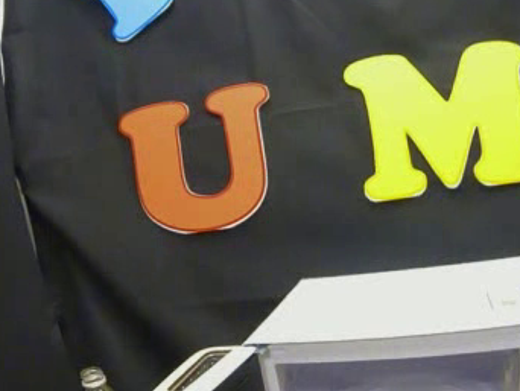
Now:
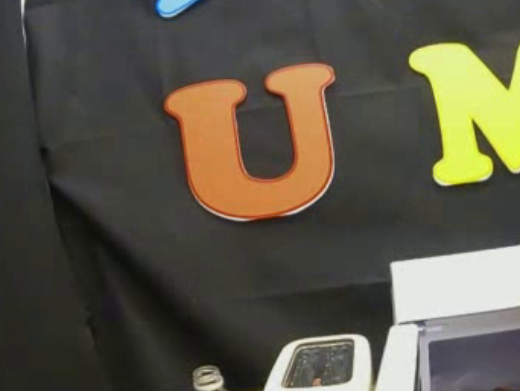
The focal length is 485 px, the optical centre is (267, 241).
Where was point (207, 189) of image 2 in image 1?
[155, 204]
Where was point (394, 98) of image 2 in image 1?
[329, 113]
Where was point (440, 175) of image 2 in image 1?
[371, 191]
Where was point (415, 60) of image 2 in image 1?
[350, 74]
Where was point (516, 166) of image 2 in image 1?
[452, 181]
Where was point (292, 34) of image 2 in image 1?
[233, 53]
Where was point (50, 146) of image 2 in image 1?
[23, 165]
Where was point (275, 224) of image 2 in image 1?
[216, 237]
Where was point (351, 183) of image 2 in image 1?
[288, 198]
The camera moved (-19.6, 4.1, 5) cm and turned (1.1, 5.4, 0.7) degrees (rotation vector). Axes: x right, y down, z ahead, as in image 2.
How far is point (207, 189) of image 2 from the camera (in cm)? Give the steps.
Match in image 1: (155, 204)
Lens distortion: too large to triangulate
Estimated depth ≈ 84.1 cm
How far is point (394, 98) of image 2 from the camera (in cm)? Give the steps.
Match in image 1: (329, 113)
Lens distortion: too large to triangulate
Estimated depth ≈ 80.4 cm
